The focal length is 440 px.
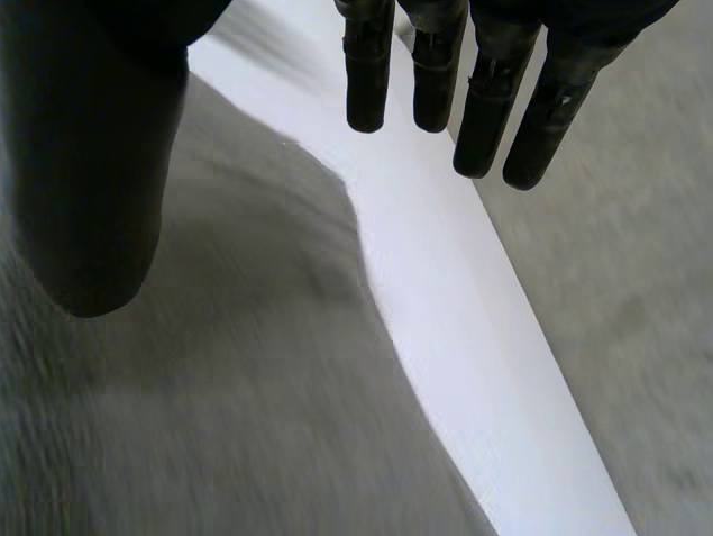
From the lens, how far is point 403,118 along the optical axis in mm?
585

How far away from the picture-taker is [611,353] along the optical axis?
53.9 centimetres

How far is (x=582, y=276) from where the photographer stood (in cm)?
56.9

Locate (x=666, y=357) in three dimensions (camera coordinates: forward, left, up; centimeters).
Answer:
(50.4, -35.4, -10.3)

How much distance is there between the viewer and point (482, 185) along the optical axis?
2.194 feet

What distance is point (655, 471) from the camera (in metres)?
0.499

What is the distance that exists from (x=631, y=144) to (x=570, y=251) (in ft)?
0.489

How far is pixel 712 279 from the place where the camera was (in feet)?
1.590

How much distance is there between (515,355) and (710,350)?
20.4 centimetres

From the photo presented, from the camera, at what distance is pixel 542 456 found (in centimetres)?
45.0

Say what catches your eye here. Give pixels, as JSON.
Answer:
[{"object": "towel", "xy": [224, 392]}]

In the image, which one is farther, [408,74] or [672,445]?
[408,74]

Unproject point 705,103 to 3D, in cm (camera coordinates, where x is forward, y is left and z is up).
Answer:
(50.4, -40.0, 18.8)

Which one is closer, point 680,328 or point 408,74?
point 680,328

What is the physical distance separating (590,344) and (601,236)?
0.137 metres

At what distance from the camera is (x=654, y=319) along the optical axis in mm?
514

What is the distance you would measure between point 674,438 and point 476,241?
31.1 cm
